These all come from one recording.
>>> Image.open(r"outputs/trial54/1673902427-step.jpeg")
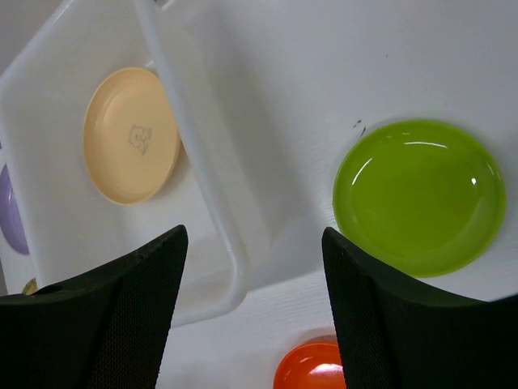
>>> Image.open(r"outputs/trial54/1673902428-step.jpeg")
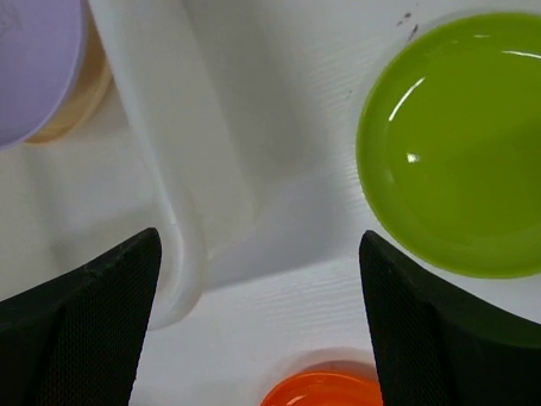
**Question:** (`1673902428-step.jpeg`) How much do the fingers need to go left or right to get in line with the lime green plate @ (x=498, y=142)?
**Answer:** right: 0.136 meters

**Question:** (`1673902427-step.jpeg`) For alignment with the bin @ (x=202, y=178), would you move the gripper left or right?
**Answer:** left

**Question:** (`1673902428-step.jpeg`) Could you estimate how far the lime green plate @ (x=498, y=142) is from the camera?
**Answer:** about 0.273 meters

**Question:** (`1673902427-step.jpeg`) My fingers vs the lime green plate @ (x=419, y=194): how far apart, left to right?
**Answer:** right: 0.156 meters

